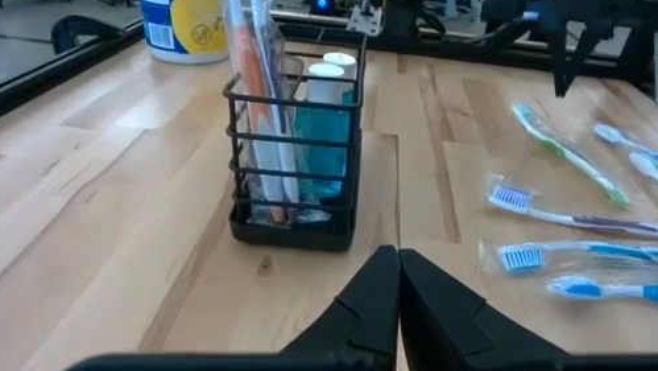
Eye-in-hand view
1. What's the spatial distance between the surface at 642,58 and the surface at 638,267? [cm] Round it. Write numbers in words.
forty-nine centimetres
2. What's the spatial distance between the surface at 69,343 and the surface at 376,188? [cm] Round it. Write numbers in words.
twenty-two centimetres
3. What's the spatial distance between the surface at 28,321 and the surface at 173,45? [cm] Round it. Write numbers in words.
thirty-nine centimetres
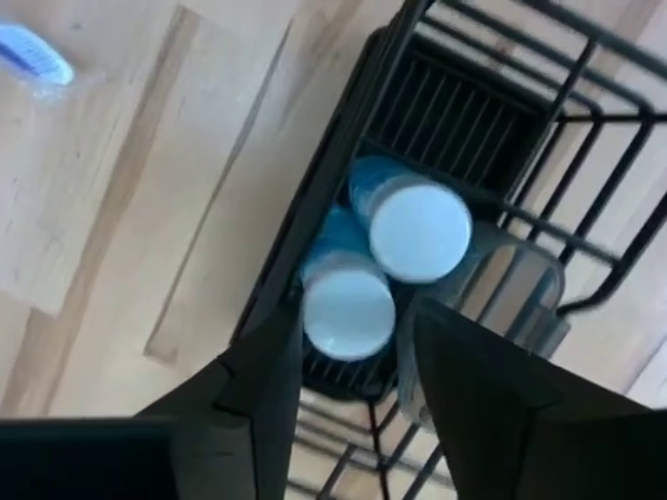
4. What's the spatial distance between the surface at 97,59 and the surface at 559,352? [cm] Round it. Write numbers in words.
twenty-five centimetres
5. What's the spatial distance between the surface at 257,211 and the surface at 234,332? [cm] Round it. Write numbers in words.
six centimetres
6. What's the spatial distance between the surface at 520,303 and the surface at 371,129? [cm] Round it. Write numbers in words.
ten centimetres
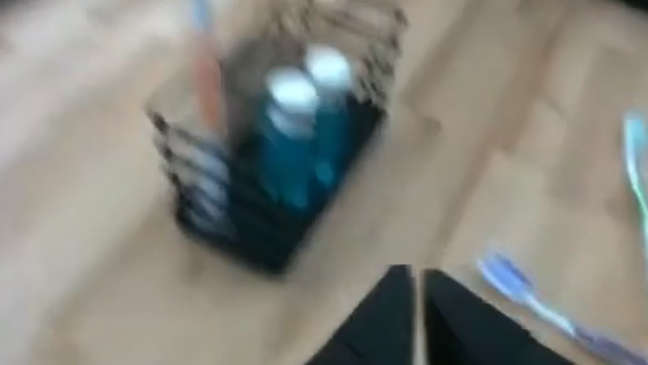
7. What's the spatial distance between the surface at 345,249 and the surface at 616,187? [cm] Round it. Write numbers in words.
twenty-two centimetres
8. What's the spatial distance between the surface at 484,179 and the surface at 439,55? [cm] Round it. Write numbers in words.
fourteen centimetres
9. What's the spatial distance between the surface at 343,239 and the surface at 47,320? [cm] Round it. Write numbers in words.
seventeen centimetres
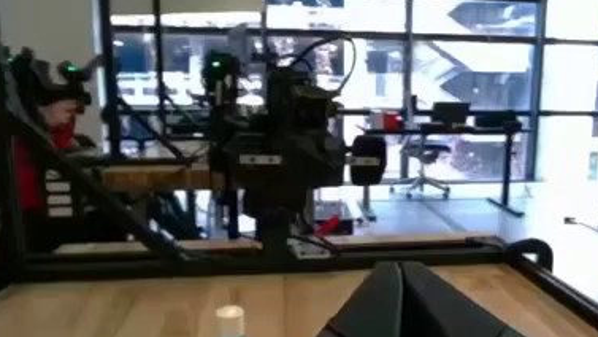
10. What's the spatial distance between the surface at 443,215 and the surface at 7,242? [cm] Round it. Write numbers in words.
three hundred forty-three centimetres
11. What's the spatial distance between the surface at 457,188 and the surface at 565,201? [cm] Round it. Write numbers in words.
ninety-three centimetres
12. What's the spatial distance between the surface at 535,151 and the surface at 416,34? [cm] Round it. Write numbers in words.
one hundred fifty-three centimetres
